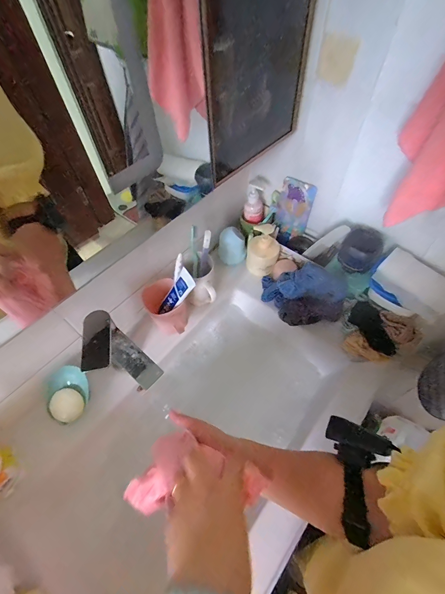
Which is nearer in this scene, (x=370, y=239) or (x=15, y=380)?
(x=15, y=380)

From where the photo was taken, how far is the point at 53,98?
1498 mm

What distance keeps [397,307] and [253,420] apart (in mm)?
388

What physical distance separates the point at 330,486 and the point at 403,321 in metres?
0.36

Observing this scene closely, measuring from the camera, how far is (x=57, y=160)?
5.426 ft

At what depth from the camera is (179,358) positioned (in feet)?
2.20

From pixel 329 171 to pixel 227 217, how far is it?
0.823 ft

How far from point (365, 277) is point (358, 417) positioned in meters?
0.30

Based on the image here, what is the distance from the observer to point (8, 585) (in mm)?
367

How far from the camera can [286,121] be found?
53.7cm

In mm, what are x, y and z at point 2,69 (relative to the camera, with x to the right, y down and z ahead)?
(-1021, -1055, 1320)

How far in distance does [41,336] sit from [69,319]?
0.175ft

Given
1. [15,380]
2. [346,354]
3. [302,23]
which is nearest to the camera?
[302,23]

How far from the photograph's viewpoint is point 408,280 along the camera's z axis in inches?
21.92

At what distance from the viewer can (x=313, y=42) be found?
45.2 centimetres

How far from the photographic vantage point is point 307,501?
13.40 inches

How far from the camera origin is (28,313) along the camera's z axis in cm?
51.9

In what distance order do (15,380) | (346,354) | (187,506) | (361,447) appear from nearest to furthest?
1. (187,506)
2. (361,447)
3. (15,380)
4. (346,354)

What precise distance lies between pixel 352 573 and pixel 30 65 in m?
2.04

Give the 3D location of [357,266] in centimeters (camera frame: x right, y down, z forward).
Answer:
(28.7, -6.5, 60.7)

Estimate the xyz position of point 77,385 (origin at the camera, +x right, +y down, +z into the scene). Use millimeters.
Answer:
(-280, 171, 549)

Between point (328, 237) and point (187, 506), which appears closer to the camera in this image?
point (187, 506)

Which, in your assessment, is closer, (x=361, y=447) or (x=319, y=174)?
(x=361, y=447)
